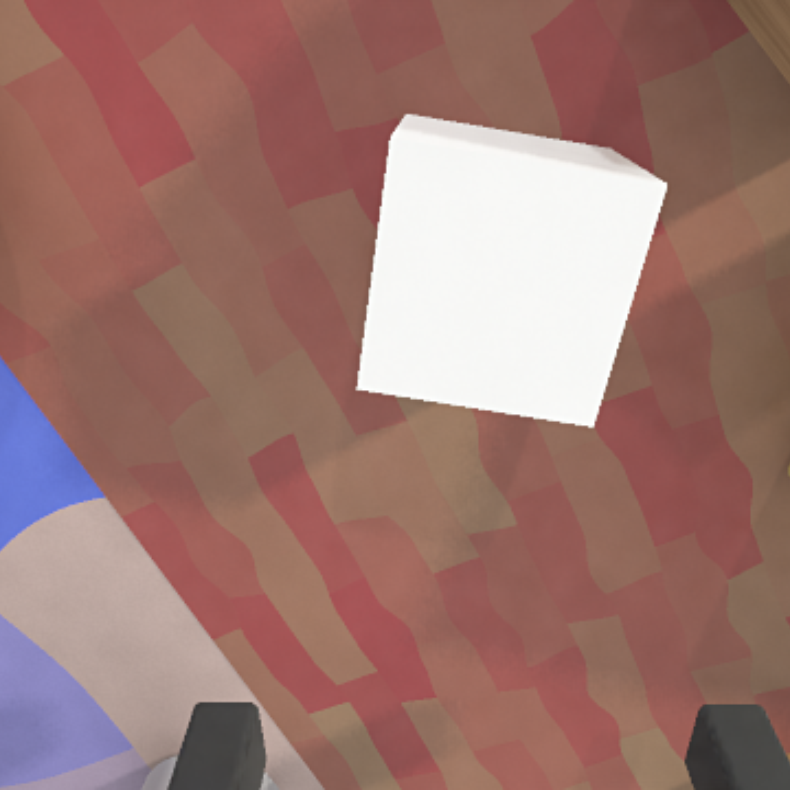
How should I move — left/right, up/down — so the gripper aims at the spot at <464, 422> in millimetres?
2 to the left and 47 up

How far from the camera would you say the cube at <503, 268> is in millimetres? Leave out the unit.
89

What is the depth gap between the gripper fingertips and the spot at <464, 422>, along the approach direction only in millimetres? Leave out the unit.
32

